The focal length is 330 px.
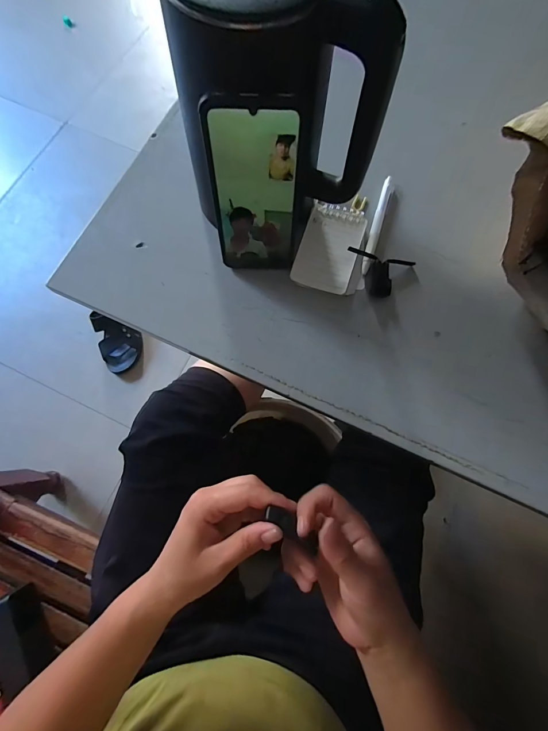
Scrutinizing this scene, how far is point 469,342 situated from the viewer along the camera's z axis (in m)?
0.374

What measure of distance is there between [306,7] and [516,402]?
1.282 ft

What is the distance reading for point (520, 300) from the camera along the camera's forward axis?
0.381m

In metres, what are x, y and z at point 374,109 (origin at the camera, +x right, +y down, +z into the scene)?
(0.081, -0.208, 0.271)

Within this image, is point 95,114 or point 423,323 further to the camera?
point 95,114

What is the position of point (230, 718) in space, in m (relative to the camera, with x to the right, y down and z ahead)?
(-0.040, 0.317, 0.300)

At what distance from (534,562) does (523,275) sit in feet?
2.653

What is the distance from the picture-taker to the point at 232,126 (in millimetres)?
256

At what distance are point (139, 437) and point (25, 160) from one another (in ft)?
4.790

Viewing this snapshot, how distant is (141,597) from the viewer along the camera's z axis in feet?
0.817

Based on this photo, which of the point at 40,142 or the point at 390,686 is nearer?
the point at 390,686

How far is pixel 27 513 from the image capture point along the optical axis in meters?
0.564

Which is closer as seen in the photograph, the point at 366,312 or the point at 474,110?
the point at 366,312

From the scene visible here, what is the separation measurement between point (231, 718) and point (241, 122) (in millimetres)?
504

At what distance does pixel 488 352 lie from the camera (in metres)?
0.371

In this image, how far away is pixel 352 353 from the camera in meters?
0.369

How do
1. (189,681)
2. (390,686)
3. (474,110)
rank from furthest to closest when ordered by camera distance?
1. (474,110)
2. (189,681)
3. (390,686)

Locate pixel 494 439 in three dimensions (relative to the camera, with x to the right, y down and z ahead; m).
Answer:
(0.234, 0.079, 0.353)

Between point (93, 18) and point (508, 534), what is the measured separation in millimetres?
2365

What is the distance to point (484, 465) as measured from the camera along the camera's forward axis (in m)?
0.343

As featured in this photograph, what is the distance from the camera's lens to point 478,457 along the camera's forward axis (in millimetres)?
346

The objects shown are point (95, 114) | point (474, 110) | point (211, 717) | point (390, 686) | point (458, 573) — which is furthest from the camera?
point (95, 114)

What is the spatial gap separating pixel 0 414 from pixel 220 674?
924 millimetres
